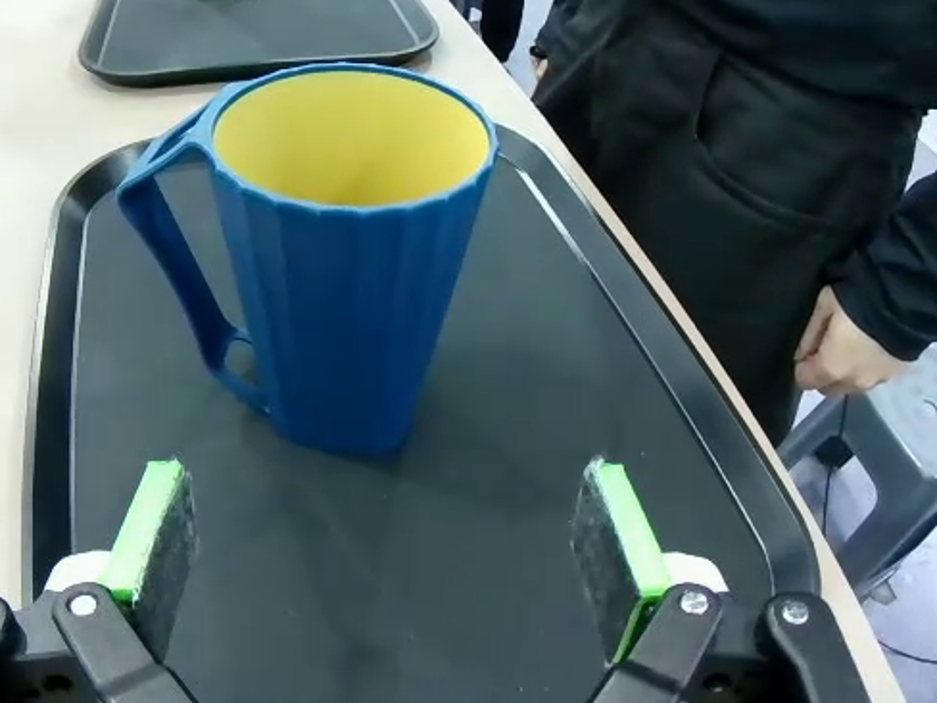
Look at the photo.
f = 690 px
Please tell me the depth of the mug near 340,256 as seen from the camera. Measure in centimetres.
It's 16.7 cm away.
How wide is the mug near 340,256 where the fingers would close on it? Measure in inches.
Around 4.1 in, I'd say.
